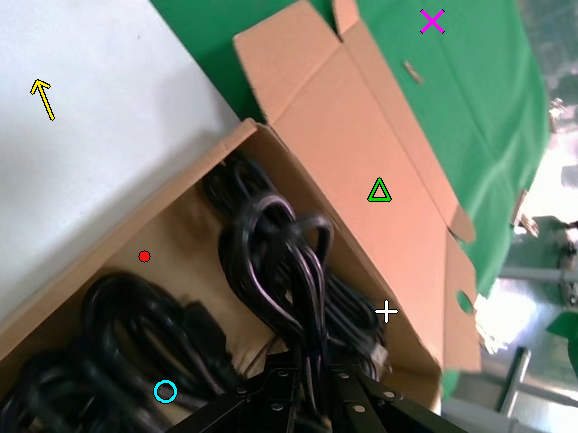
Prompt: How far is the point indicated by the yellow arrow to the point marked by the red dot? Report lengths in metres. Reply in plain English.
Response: A straight line from the point indicated by the yellow arrow to the point marked by the red dot would be 0.105 metres long.

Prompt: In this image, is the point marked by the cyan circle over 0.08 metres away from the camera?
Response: yes

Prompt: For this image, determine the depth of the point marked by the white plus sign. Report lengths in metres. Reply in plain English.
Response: Along the camera's viewing axis, the point marked by the white plus sign is 0.263 metres out.

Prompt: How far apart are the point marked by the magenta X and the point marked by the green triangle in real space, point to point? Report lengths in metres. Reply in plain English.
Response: The distance separating the point marked by the magenta X and the point marked by the green triangle is roughly 0.272 metres.

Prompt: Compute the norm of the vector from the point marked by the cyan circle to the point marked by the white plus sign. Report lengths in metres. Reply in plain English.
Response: Between the point marked by the cyan circle and the point marked by the white plus sign, the distance is 0.160 metres.

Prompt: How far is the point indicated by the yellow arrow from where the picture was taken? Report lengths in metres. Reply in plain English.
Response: Measured from the camera, the point indicated by the yellow arrow is 0.176 metres away.

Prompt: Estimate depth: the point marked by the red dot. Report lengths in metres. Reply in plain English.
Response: The image puts the point marked by the red dot at a depth of 0.204 metres.

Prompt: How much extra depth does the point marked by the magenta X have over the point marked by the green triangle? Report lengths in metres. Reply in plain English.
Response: How much farther the point marked by the magenta X is than the point marked by the green triangle from the camera: 0.134 metres.

